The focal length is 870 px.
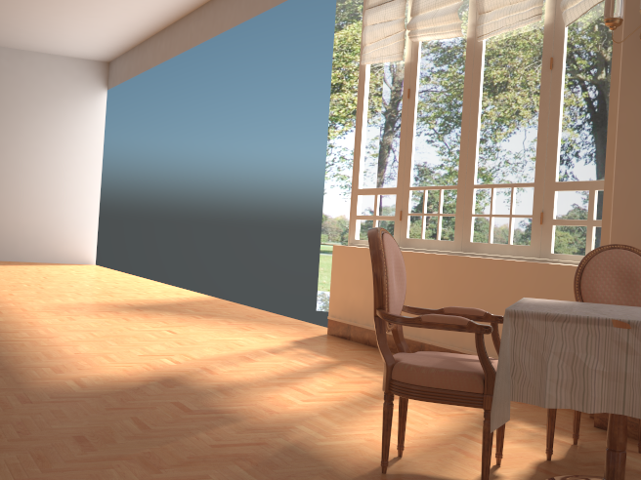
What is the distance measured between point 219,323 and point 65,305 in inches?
69.5

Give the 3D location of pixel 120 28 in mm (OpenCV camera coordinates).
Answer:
(-3232, -3421, 13914)

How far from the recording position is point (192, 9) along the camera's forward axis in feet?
40.6

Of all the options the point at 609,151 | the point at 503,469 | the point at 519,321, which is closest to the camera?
the point at 519,321

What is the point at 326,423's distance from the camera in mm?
4078

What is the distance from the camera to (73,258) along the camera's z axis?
16763mm

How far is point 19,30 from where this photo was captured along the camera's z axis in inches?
572

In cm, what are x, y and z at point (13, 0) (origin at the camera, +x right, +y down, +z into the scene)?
(-447, -349, 1250)

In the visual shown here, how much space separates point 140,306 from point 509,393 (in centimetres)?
674

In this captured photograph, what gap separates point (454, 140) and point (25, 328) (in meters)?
3.62

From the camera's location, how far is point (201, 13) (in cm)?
1212

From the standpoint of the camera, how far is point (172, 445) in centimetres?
349

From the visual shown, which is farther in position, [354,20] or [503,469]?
[354,20]

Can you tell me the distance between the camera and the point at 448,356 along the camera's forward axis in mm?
3469

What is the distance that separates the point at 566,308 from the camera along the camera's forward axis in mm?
3104

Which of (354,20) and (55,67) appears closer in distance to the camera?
(354,20)

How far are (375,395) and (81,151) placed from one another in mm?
13127

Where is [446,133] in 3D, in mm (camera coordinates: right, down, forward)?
(953, -813, 6581)

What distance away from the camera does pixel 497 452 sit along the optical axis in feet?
11.6

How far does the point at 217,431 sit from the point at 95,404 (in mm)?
742

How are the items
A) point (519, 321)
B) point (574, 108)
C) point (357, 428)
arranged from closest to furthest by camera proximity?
1. point (519, 321)
2. point (357, 428)
3. point (574, 108)

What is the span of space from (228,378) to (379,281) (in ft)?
7.03

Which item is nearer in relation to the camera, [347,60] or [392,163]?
[392,163]
